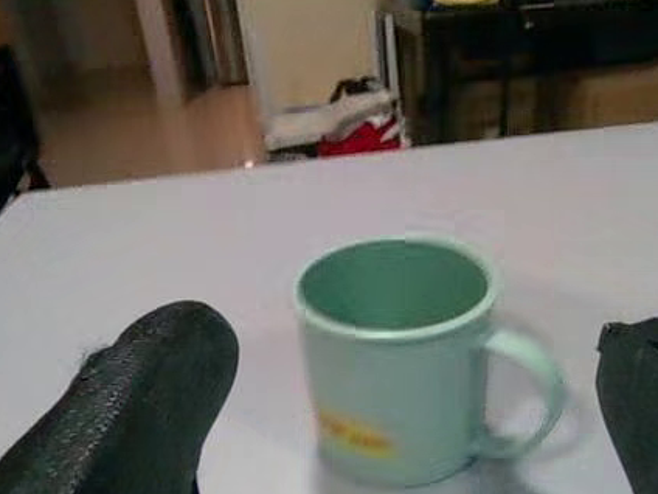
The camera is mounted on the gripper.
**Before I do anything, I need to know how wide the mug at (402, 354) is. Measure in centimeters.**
8.8 cm

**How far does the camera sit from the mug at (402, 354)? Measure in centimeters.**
22.8 cm

